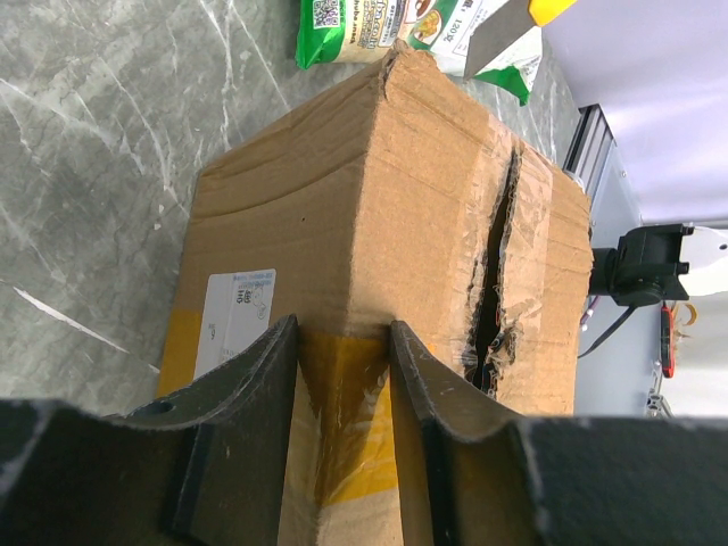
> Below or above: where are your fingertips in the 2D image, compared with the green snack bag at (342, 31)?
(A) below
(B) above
(A)
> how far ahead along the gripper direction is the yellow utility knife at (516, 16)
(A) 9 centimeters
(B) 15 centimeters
(A)
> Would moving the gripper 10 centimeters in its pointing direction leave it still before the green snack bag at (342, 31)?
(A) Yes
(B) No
(A)
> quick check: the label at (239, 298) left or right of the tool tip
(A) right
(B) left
(B)
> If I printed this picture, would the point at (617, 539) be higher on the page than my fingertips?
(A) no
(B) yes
(A)
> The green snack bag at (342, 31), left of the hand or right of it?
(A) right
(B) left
(B)
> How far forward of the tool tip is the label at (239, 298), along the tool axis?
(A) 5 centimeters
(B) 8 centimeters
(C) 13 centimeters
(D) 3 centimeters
(D)
